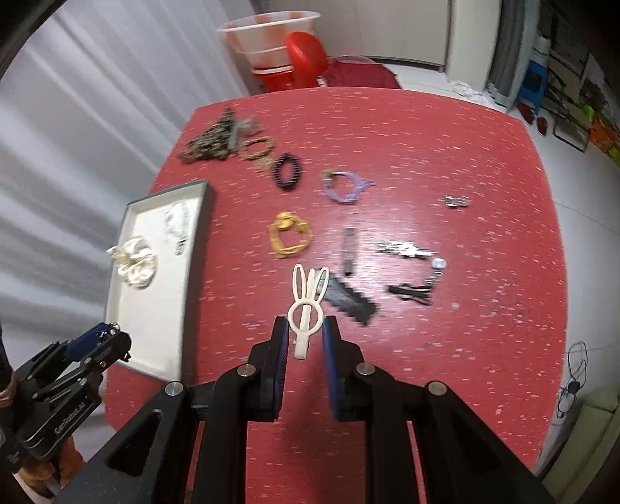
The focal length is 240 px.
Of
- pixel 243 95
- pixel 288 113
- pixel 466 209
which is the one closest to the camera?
pixel 466 209

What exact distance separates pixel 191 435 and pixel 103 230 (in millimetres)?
671

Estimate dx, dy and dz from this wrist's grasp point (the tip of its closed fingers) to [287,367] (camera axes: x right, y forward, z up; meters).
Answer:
(-0.020, 0.124, -0.081)

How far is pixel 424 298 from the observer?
240 mm

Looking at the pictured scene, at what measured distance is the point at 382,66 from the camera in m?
0.70

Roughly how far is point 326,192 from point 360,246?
86 mm

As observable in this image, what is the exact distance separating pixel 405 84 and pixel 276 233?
1.49m

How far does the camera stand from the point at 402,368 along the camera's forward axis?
0.737 feet

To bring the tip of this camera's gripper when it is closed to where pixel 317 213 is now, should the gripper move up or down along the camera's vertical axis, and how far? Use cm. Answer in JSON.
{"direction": "up", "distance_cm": 10.1}

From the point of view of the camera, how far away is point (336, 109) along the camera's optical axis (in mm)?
353

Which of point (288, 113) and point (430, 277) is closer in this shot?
point (430, 277)

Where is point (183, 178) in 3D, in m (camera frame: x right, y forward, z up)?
(-0.227, 0.388, 0.162)

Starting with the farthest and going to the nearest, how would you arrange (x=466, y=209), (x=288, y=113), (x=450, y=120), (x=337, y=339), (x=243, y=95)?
(x=243, y=95), (x=288, y=113), (x=450, y=120), (x=466, y=209), (x=337, y=339)

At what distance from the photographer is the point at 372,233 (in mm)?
275

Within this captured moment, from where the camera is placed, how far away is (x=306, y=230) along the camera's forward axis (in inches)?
11.53

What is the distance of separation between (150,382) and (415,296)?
0.40 meters

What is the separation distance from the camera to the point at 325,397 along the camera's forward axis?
23.4cm

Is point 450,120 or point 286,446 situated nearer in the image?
point 286,446

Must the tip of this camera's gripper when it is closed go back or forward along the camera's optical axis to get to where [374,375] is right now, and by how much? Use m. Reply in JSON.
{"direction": "back", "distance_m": 0.059}

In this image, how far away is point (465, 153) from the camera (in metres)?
0.28

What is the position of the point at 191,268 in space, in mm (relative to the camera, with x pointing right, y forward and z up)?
(-147, 287, -5)

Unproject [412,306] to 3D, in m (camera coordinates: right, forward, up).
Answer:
(0.119, 0.242, -0.046)

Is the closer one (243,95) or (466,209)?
(466,209)

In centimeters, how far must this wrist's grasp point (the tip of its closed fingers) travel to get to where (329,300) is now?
13.4

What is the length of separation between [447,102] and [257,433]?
2.012 ft

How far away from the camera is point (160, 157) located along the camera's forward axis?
0.58 meters

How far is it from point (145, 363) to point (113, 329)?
19.0 cm
